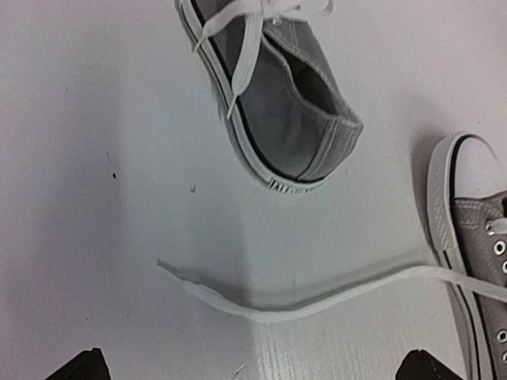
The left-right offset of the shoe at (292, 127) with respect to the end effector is 19 millimetres to the right.
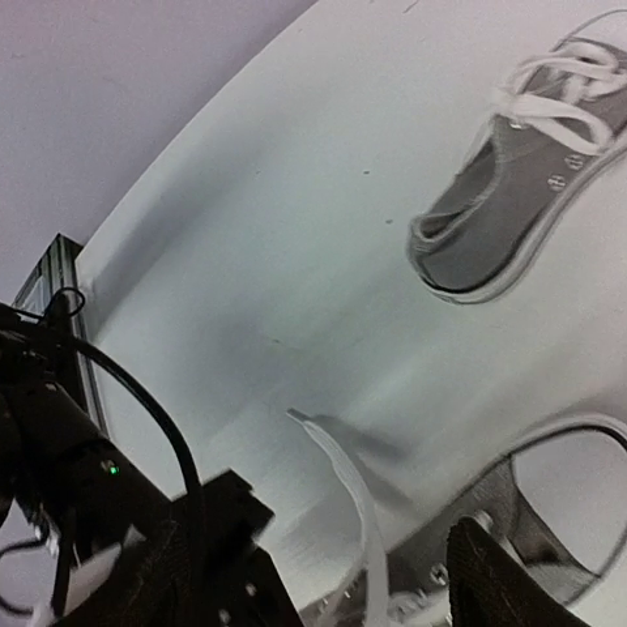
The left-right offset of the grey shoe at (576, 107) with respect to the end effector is 134 millimetres to the right.
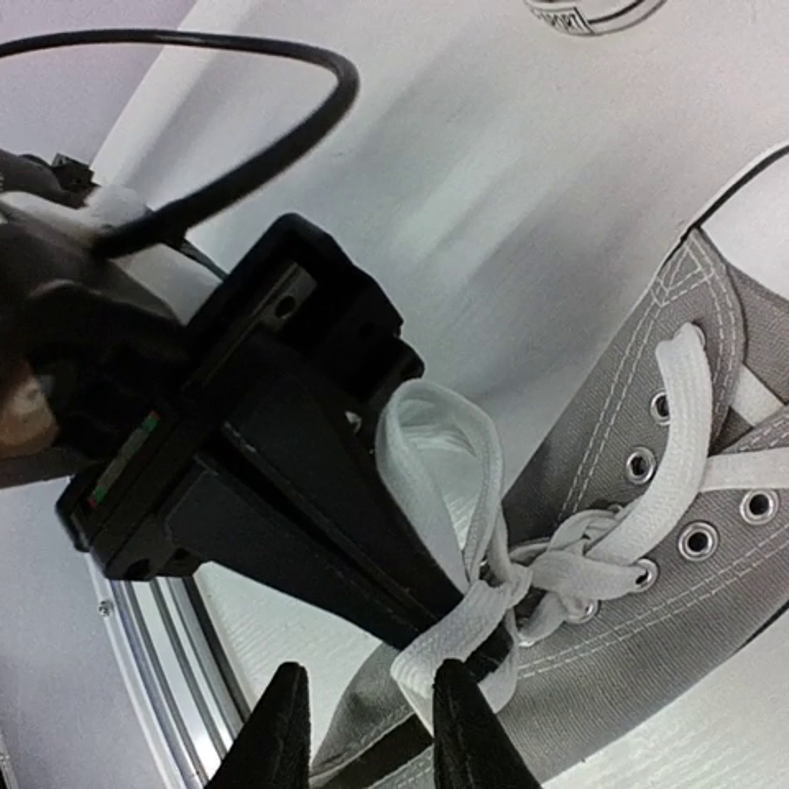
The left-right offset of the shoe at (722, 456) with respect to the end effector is 72 millimetres to the right.
